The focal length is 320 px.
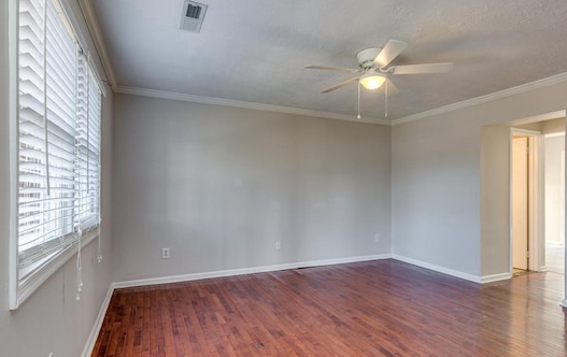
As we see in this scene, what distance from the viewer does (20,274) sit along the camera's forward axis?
120 centimetres

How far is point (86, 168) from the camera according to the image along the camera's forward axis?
7.80 feet

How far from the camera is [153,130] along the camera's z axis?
4.13 m

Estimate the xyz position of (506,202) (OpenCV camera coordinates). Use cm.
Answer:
(308, 33, 432)

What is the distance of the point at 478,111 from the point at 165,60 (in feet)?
12.6

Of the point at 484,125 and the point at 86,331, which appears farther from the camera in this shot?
the point at 484,125

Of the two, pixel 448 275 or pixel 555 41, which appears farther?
pixel 448 275

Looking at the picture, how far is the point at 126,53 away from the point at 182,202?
1927 millimetres

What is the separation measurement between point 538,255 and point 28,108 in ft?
19.9

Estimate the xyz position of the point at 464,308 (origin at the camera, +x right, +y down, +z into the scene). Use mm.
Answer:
(1863, 1335, 3234)

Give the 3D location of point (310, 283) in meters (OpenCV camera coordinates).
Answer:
(0.35, 1.35, 4.12)

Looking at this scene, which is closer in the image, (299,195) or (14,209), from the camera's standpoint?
(14,209)

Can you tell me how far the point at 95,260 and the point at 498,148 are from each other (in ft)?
15.9

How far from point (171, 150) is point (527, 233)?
17.7 feet

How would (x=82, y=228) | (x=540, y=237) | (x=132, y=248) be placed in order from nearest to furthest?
(x=82, y=228), (x=132, y=248), (x=540, y=237)

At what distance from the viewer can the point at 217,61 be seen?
3089mm

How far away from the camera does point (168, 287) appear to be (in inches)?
156

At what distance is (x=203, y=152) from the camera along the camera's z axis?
4.35 meters

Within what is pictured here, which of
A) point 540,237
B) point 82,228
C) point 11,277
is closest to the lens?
point 11,277

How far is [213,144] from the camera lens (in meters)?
4.41

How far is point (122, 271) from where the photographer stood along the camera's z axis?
13.0 ft

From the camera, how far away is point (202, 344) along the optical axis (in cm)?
253

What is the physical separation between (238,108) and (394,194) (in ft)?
10.0
